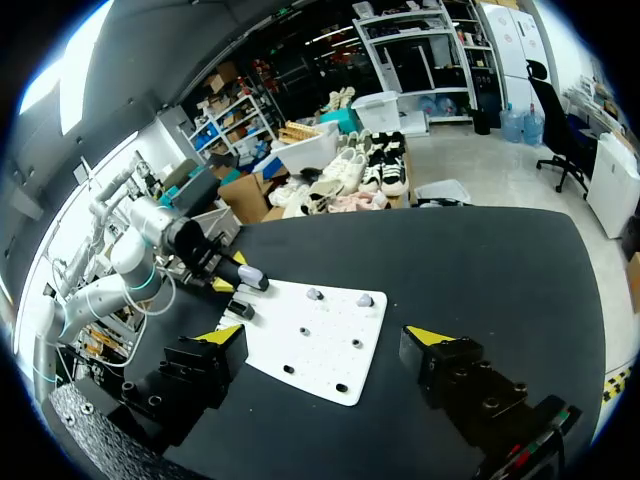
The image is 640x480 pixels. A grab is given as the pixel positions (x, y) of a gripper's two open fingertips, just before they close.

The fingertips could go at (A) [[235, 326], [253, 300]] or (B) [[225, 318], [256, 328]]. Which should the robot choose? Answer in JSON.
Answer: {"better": "A", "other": "slips"}

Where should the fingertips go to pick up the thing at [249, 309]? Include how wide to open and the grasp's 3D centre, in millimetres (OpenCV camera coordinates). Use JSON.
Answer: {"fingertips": [[240, 331], [248, 295]], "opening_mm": 74, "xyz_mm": [-144, 112, 350]}

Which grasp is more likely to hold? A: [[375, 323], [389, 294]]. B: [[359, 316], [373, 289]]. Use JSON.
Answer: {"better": "B", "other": "misses"}

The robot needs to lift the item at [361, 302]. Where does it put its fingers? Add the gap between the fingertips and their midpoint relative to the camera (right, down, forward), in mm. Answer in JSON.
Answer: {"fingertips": [[351, 309], [379, 295]], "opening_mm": 43, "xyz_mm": [56, 70, 279]}

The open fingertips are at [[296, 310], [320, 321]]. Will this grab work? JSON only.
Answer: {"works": false, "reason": "misses"}

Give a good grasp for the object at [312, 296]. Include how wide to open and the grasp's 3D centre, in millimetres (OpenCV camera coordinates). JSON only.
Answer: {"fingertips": [[307, 315], [329, 282]], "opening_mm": 62, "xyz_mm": [-9, 71, 309]}

